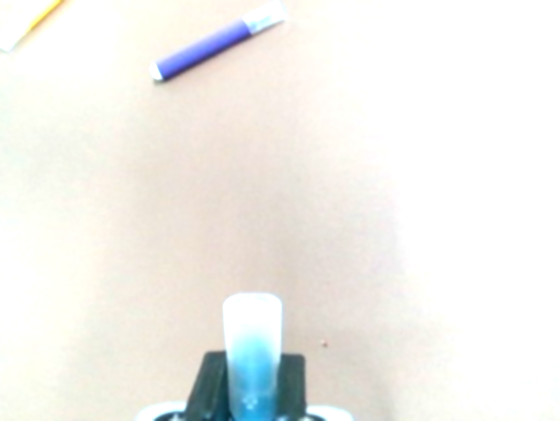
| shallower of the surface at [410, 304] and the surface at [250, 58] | The surface at [410, 304]. |
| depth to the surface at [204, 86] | 47 cm. |
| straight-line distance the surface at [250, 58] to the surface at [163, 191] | 14 cm. |
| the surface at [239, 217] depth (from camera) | 39 cm. |
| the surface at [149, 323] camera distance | 37 cm. |
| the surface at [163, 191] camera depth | 42 cm. |
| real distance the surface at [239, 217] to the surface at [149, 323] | 10 cm. |
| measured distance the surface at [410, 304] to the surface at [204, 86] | 27 cm. |
